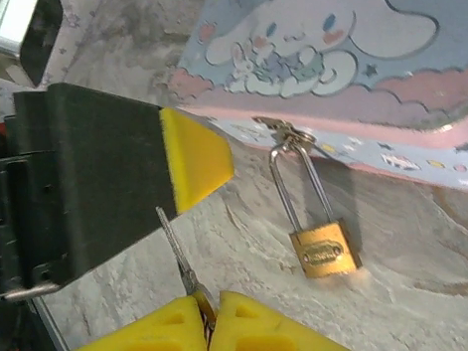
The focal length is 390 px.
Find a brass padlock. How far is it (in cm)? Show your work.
Pixel: (324, 250)
Edges: (284, 142), (334, 274)
Apparent size = √((334 - 284)² + (274 - 142)²) = 141 px
True size ≈ 7.1 cm
Distance = focal length × true size / apparent size = 390 × 7.1 / 141 = 19.6 cm
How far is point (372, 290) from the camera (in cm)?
18.8
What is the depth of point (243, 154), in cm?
28.6
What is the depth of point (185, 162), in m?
0.125
